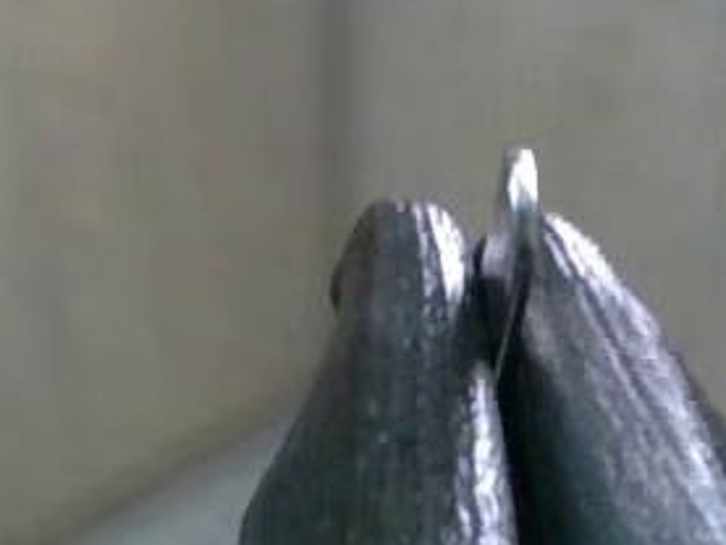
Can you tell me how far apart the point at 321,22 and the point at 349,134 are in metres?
0.112

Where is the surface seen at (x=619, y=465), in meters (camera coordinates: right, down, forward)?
(0.016, 0.012, 0.066)

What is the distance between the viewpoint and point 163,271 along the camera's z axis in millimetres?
891

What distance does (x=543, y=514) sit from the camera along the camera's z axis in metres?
0.069

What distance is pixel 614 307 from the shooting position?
78 mm

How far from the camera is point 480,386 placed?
0.241 feet

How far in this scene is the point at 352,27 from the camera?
0.859m

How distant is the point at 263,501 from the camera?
6.8 cm

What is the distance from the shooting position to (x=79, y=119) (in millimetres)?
780

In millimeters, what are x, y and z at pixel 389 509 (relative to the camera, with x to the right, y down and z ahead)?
(2, 13, 63)

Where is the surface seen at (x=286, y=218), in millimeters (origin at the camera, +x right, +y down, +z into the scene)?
(-65, -48, 930)

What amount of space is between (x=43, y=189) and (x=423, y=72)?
336 millimetres

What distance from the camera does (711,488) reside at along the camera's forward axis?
6.5 cm

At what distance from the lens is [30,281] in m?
0.832

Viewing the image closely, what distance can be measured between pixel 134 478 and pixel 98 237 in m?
0.269
